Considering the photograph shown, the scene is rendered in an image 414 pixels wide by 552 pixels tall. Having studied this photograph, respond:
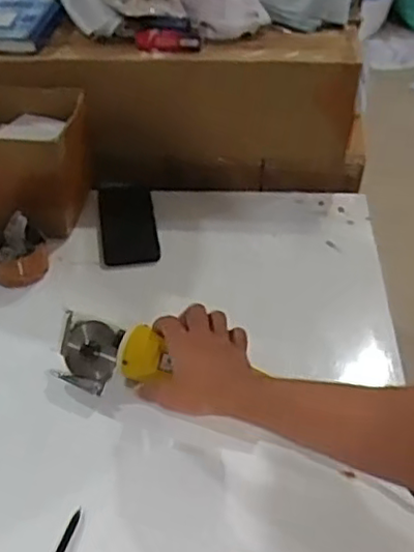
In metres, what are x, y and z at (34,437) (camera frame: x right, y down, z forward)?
(-0.187, 0.175, 0.695)

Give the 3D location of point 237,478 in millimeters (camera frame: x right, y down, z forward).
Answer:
(30, 201, 646)

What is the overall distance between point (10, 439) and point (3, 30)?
2.043 ft

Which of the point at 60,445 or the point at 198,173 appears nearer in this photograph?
the point at 60,445

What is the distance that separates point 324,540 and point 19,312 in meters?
0.456

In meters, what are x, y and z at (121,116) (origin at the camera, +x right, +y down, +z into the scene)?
(-0.132, -0.243, 1.019)

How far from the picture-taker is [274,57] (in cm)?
91.9

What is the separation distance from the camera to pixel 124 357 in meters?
0.701

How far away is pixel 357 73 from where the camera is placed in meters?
0.932

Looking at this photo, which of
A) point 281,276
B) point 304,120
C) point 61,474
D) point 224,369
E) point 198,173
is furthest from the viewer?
point 198,173

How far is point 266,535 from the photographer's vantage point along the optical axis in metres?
0.604

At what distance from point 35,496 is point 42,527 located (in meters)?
0.034

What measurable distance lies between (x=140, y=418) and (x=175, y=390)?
0.305 ft

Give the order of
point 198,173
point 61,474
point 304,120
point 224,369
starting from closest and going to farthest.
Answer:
point 224,369 → point 61,474 → point 304,120 → point 198,173

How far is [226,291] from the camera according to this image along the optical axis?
0.871 metres

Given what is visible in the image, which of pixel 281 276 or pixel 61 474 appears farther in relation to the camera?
pixel 281 276

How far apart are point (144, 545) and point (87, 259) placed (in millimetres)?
405

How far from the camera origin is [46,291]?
0.835 m

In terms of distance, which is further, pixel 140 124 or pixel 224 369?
pixel 140 124

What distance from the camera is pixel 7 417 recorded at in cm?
70.9

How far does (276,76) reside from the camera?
92.8cm

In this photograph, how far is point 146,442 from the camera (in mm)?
680

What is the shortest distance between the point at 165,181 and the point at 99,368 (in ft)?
1.519
